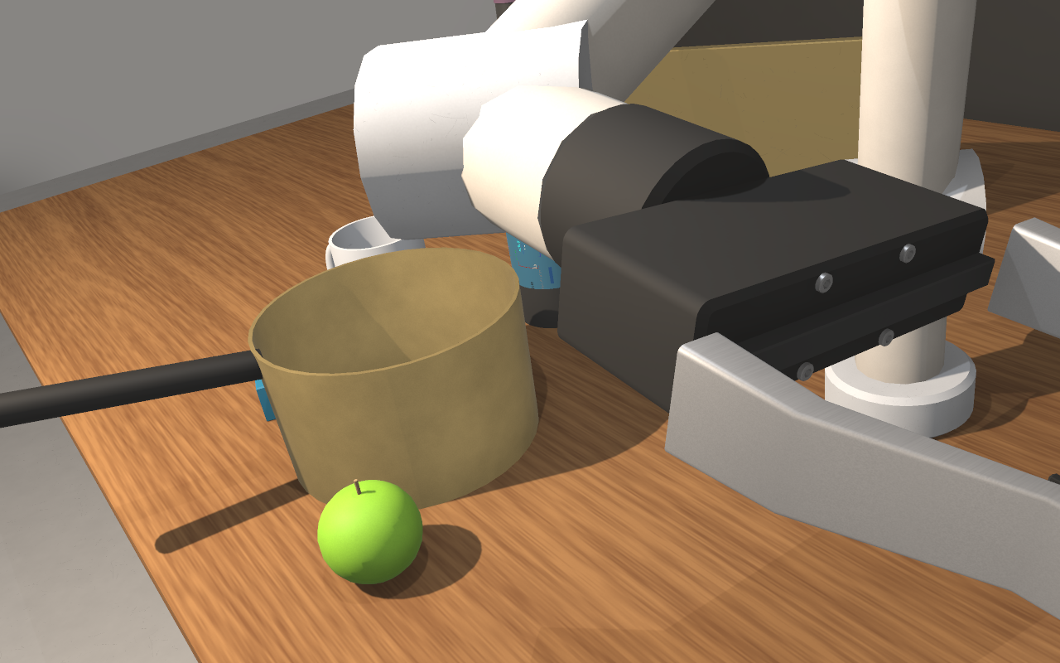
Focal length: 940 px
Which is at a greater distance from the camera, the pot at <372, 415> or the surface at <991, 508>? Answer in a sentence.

That would be the pot at <372, 415>.

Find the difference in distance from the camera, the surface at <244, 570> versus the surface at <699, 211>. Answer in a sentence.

The surface at <244, 570> sits 14.6 inches further back.

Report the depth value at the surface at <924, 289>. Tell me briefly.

Estimated at 9.9 inches.

